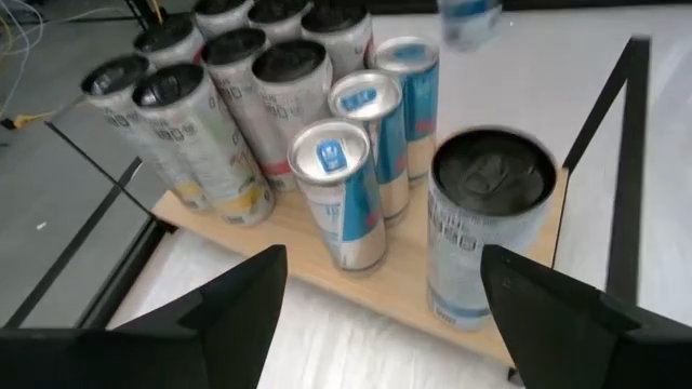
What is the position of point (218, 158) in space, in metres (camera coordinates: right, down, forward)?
(-0.105, -0.032, 0.282)

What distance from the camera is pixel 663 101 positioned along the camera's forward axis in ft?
1.400

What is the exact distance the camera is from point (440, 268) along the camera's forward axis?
20.4 centimetres

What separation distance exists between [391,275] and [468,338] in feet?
0.253

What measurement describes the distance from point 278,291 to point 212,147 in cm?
20.7

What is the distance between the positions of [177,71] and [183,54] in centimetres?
4.3

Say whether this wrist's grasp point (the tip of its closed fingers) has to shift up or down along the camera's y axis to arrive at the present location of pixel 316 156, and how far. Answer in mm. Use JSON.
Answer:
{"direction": "up", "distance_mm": 45}

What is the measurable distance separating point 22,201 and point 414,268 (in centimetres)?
226.3

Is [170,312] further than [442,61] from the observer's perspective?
No

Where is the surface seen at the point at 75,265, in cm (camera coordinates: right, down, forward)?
(-117.6, 28.8, 148.5)

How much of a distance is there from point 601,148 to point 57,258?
1932 mm

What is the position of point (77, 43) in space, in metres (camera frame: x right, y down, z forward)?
(-2.224, -1.265, 2.829)

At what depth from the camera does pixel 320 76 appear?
9.28 inches

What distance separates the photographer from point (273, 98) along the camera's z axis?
0.784 ft

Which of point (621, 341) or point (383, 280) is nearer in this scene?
point (621, 341)

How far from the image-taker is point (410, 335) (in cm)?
31.1

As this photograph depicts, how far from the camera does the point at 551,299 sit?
0.241 feet

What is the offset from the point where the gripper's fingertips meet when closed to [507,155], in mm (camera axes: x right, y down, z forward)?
(64, -39, 53)

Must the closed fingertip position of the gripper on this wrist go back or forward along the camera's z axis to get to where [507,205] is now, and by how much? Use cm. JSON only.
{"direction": "forward", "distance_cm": 3.9}

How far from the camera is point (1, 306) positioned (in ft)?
4.590

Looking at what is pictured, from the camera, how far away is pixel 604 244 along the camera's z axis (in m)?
0.332

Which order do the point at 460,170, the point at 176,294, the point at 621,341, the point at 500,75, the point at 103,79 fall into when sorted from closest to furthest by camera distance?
the point at 621,341 < the point at 460,170 < the point at 103,79 < the point at 176,294 < the point at 500,75

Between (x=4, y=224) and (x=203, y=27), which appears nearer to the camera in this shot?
(x=203, y=27)

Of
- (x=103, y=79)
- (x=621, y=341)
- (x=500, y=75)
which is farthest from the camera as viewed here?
(x=500, y=75)

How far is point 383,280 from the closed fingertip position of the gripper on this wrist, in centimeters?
19.8

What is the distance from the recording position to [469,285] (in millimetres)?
198

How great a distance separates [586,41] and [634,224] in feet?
1.645
